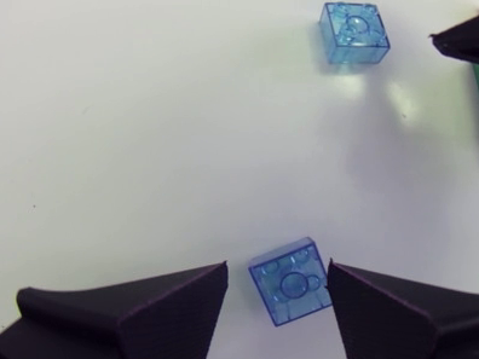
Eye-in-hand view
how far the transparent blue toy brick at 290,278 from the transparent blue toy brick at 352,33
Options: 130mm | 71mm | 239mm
130mm
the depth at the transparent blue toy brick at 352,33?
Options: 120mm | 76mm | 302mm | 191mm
120mm
